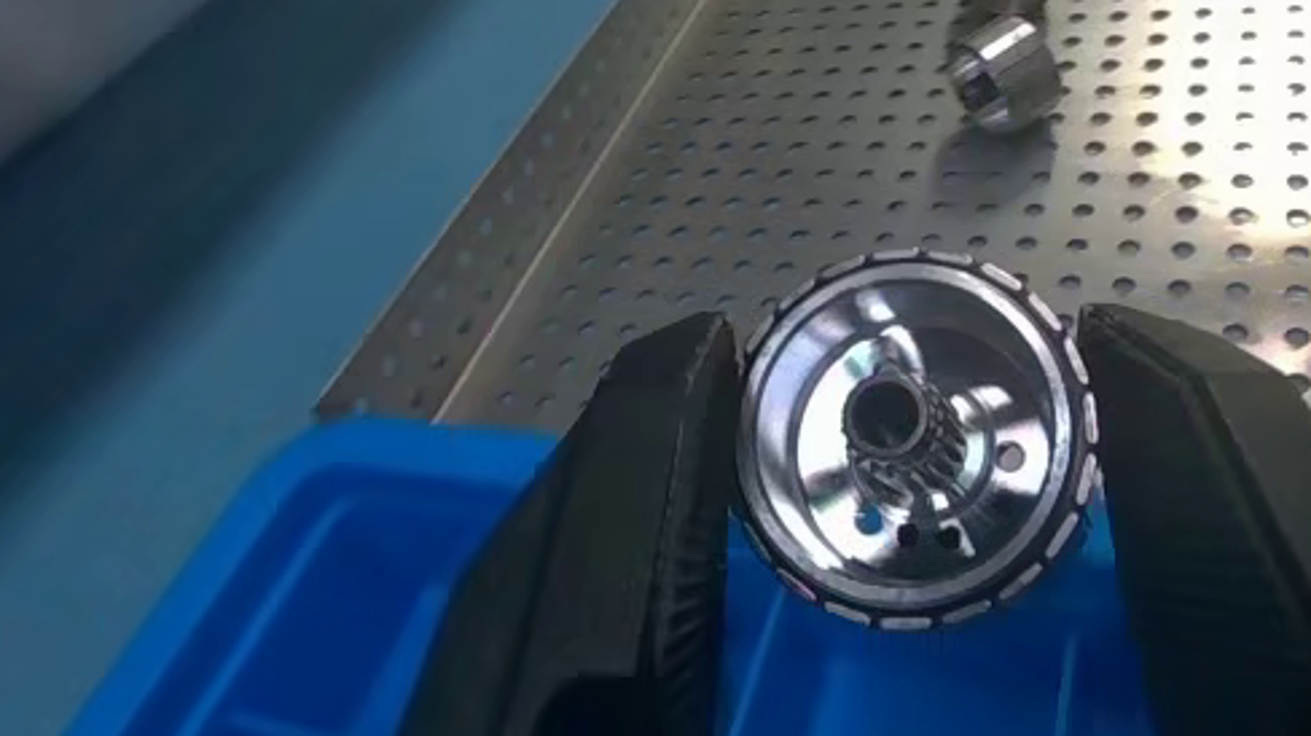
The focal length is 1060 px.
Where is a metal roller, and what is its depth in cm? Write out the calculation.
Location: (920, 415)
Edges: (917, 253), (917, 627)
Size in pixels = 627 - 253 = 374 px
Real size ≈ 3.7 cm
Depth = focal length * real size / size in pixels = 1060 * 3.7 / 374 = 10.5 cm
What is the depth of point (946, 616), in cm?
10.0
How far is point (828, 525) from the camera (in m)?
0.11
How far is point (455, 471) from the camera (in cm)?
22.7
